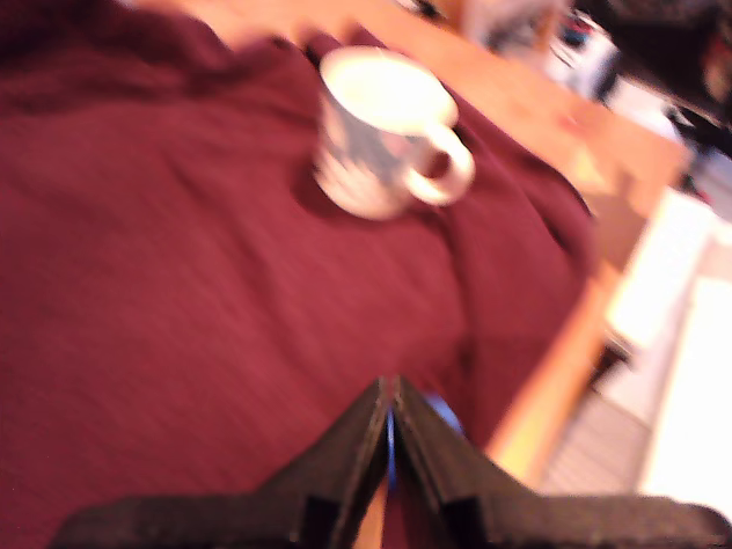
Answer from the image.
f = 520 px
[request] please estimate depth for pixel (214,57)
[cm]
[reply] Pixel (214,57) lies at roughly 43.1 centimetres from the camera.
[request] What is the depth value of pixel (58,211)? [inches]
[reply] Pixel (58,211) is at a depth of 12.5 inches.
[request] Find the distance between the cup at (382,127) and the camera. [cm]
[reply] From where the picture was taken, the cup at (382,127) is about 31.9 centimetres away.
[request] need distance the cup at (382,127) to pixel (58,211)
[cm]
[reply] The distance of the cup at (382,127) from pixel (58,211) is about 20.2 centimetres.
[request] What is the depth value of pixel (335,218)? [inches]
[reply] Pixel (335,218) is at a depth of 14.5 inches.
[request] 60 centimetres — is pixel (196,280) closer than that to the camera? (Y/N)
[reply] Y
